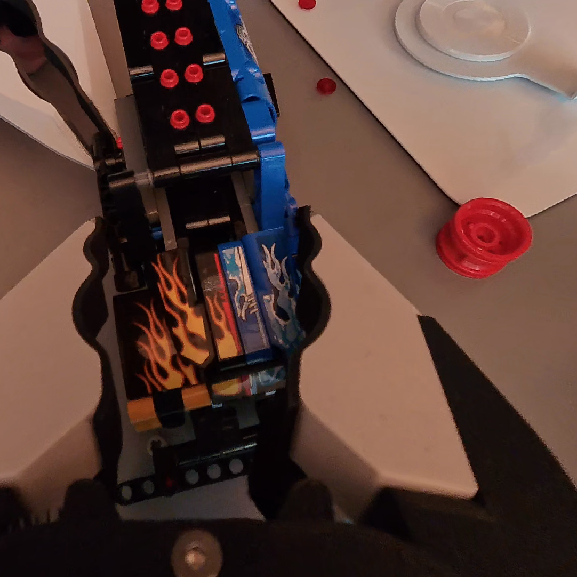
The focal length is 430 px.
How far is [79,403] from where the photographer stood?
67 millimetres

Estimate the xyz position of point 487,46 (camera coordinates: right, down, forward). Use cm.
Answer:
(10.6, -13.8, 26.1)

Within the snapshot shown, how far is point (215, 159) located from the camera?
0.403ft

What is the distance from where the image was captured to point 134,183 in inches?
4.65

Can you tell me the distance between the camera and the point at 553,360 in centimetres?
20.7

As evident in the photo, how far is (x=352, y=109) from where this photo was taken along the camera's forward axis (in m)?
0.248

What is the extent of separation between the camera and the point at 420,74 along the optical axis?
0.259 meters

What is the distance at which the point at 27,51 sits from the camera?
0.193 m

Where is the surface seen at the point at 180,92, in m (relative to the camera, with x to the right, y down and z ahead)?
(-0.035, -0.062, 0.128)

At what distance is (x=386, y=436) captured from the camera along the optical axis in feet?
0.241

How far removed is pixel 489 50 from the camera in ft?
0.850

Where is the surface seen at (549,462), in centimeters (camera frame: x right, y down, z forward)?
(3.7, 2.5, 7.5)
